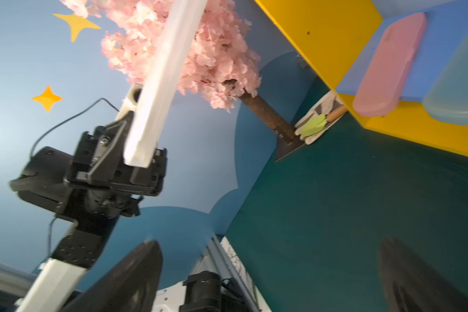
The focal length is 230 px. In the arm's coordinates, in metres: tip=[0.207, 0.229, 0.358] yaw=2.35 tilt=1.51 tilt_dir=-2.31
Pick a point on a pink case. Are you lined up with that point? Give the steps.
Pink case: at (382, 84)
Going straight down, the gripper lands: below the picture
Offset right in the picture ~ 0.103 m
Offset up in the picture ~ 0.313 m
Picture right, in the arm's axes = (cos(yaw), sin(yaw)) = (cos(2.35), sin(2.35)) = (-0.703, 0.711)
Picture up, in the arm's axes = (-sin(yaw), cos(yaw)) = (-0.711, -0.703)
Move = offset right * picture right + offset up * picture up = 0.103 * (-0.703, 0.711) + 0.313 * (-0.711, -0.703) = (-0.295, -0.147) m
Target = tip + move = (0.207, 0.229) + (-0.295, -0.147) = (-0.088, 0.082) m
Length of the move = sqrt((-0.295)**2 + (-0.147)**2) = 0.330 m
Lined up (within 0.02 m)? 0.330 >= 0.02, so no
